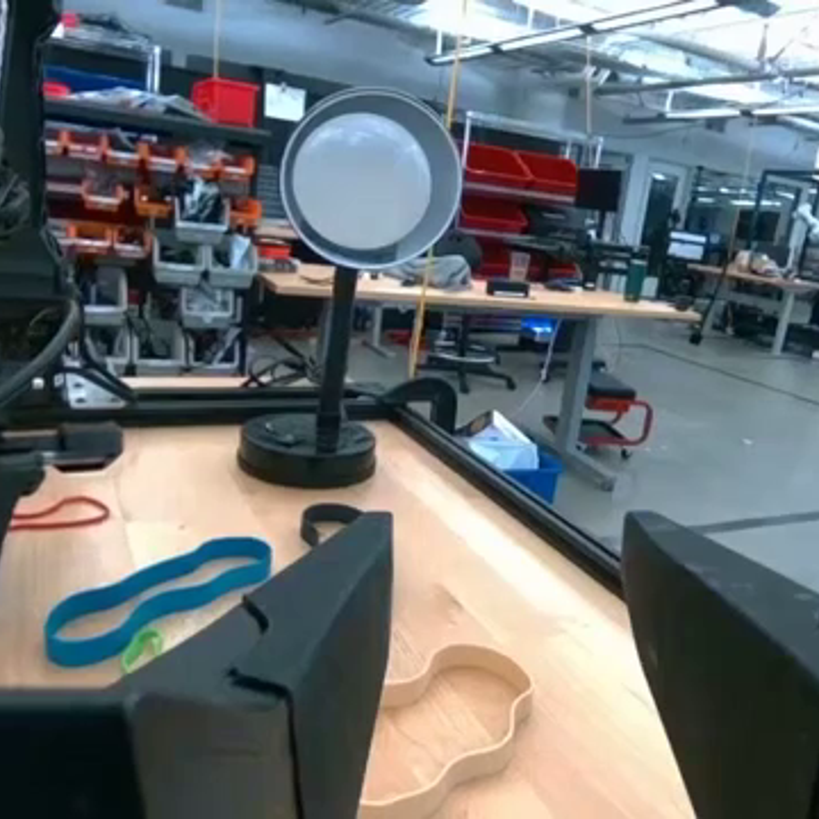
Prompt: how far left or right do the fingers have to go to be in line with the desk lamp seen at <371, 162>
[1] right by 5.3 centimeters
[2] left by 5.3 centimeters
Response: 2

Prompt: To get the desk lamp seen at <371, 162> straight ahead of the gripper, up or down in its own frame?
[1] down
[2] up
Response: 2

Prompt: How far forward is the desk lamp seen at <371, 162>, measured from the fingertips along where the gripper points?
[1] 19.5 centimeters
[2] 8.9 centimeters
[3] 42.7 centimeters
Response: 3

